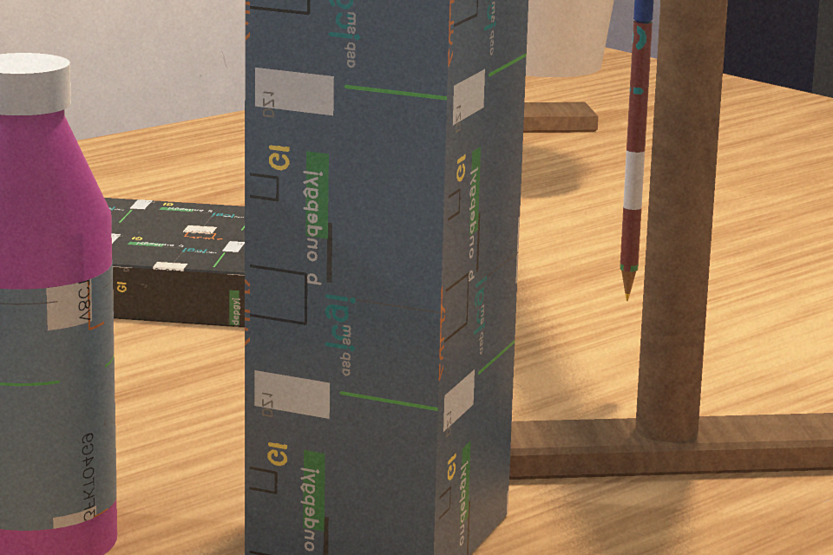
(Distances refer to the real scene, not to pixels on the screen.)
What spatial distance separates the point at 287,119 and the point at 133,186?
490mm

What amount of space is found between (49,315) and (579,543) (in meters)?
0.19

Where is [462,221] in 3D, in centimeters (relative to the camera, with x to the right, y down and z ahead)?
(1.4, -1.7, 66.7)

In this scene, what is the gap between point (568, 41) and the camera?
1.09 m

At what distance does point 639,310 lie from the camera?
0.97m

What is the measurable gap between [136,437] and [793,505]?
0.24 m

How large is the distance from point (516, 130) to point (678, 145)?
77mm

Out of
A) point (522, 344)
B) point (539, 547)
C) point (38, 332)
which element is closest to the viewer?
point (38, 332)

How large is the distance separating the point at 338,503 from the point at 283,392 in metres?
0.04

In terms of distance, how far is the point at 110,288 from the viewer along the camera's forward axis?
0.69 m

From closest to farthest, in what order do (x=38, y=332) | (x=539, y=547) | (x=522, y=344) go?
(x=38, y=332), (x=539, y=547), (x=522, y=344)

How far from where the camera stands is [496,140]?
27.02 inches

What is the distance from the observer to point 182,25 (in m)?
1.49

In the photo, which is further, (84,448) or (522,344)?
(522,344)

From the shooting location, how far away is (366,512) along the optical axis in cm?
69.0

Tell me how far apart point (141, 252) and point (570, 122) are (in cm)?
39.3

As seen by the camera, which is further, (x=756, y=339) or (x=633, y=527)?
(x=756, y=339)

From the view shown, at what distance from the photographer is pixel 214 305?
0.93 meters

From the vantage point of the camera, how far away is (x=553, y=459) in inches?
30.67

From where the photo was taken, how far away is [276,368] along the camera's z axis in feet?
2.26

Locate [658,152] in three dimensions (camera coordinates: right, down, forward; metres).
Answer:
(0.084, -0.044, 0.760)

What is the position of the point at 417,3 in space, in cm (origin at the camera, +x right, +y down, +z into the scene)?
(0.0, -8.0, 63.5)
